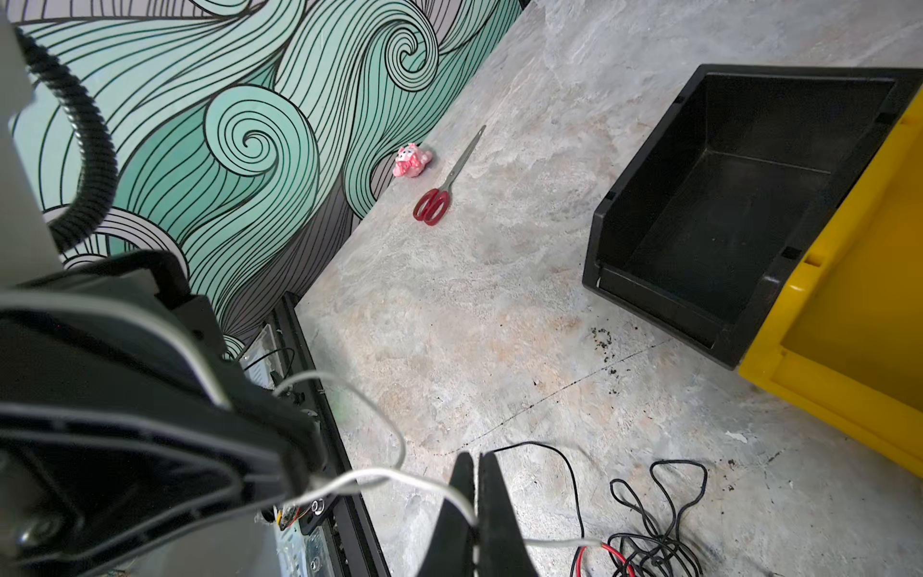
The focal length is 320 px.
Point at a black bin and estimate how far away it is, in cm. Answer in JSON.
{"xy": [757, 151], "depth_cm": 27.2}
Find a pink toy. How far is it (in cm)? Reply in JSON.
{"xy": [411, 159], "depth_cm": 52.2}
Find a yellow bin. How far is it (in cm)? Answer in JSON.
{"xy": [834, 353], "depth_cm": 20.5}
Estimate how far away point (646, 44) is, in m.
0.40
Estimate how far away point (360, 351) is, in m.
0.45
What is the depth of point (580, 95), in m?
0.43
